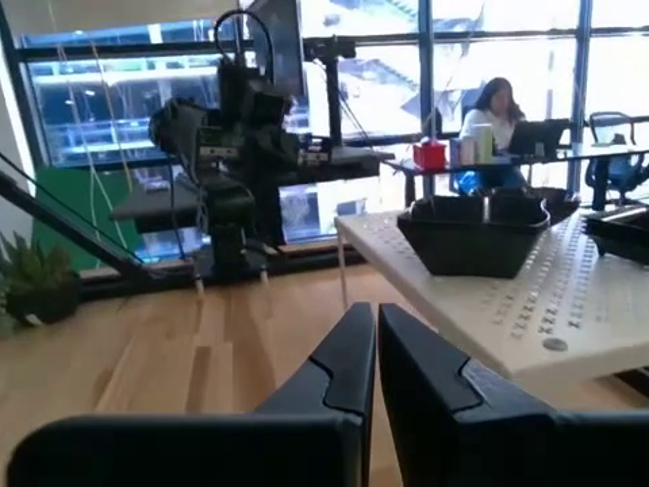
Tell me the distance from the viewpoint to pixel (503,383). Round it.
About 6cm
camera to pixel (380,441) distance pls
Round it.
About 36cm
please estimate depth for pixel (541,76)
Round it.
About 364cm
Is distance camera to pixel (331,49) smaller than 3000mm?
Yep
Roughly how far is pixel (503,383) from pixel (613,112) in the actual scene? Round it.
About 451cm
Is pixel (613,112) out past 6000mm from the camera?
Nope
